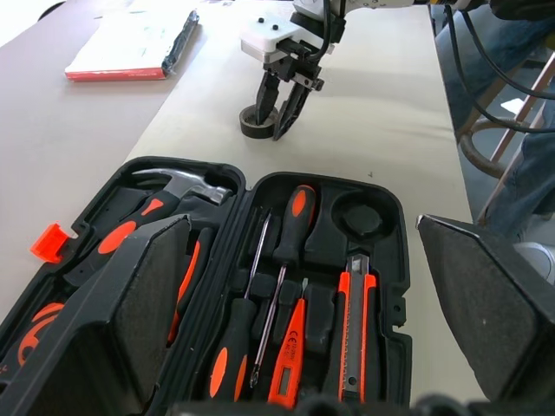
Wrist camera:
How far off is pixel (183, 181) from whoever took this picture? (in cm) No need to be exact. Close to 33 cm.
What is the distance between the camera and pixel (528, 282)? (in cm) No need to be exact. Around 6 cm.
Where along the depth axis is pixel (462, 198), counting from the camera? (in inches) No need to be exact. That's 13 in.
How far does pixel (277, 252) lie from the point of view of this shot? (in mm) 282 mm, roughly.
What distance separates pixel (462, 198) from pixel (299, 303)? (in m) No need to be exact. Looks like 0.20 m.
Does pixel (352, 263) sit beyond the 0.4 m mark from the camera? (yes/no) No.
